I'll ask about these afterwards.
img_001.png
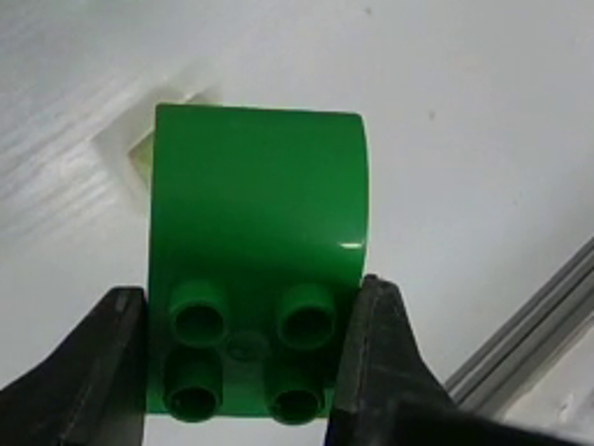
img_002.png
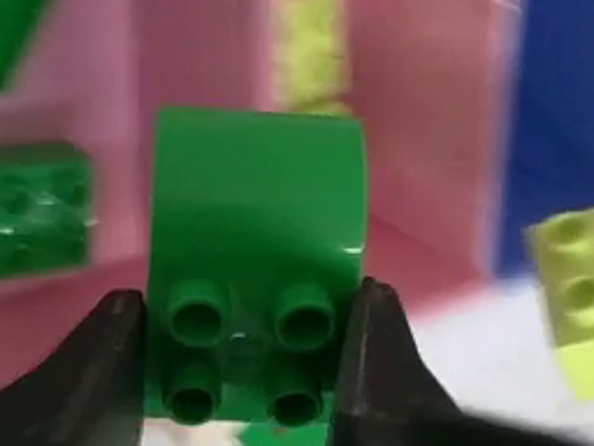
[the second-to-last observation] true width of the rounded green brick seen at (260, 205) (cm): 3.1
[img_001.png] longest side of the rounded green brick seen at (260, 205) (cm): 4.8
